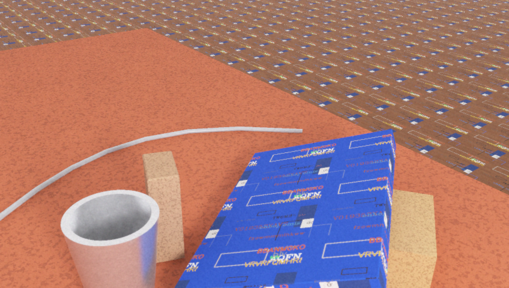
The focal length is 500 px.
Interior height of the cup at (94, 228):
0.05 meters
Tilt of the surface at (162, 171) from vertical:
90 deg
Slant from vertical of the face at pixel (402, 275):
0 deg
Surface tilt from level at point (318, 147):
19 deg
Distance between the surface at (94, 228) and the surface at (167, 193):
0.04 meters
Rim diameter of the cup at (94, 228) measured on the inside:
0.04 meters
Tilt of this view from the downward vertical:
63 deg
